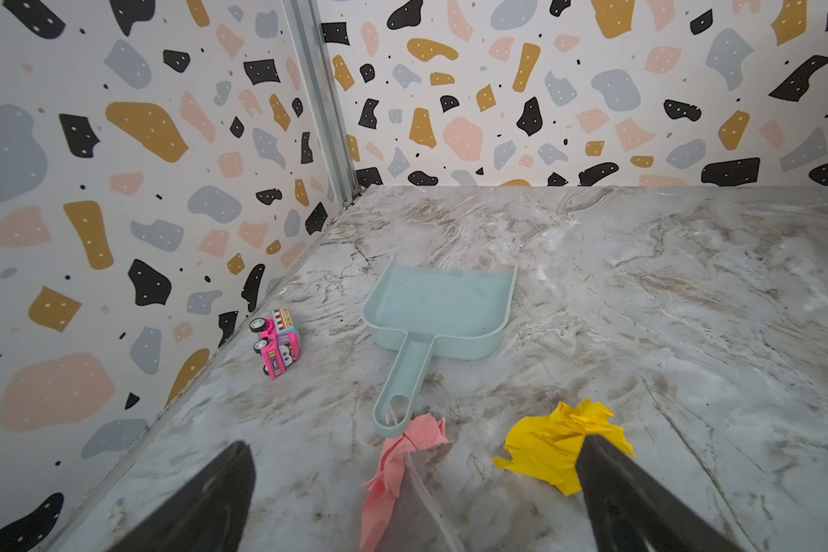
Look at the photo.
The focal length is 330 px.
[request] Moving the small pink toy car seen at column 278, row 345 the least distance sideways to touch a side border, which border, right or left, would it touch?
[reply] Left
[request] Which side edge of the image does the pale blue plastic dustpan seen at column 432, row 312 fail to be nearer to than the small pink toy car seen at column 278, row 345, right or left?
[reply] Left
